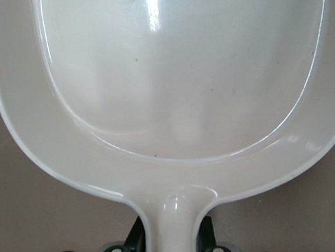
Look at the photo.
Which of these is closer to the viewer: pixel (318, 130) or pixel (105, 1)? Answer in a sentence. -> It's pixel (318, 130).
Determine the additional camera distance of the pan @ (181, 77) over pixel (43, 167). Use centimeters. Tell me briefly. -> 5.3 centimeters more distance.
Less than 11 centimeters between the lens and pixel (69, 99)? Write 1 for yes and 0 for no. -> 0
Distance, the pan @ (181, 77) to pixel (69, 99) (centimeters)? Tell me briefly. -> About 9.0 centimeters apart.
